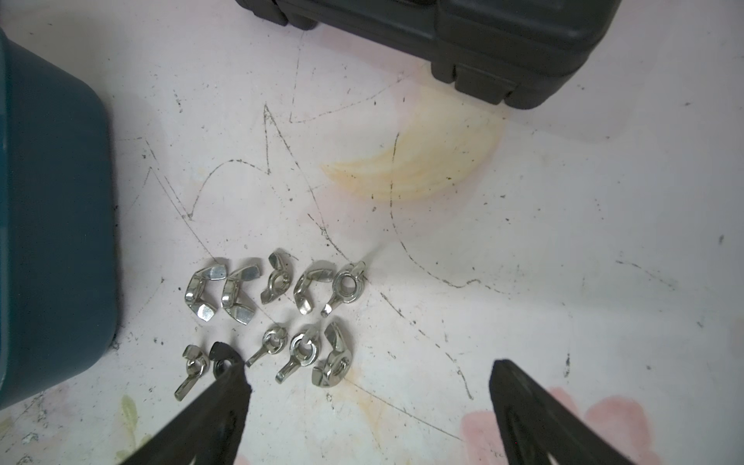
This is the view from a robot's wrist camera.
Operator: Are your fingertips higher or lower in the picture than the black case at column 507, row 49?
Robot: lower
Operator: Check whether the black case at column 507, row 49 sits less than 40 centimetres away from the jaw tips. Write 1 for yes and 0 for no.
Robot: 1
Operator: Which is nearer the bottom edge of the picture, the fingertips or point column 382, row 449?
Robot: point column 382, row 449
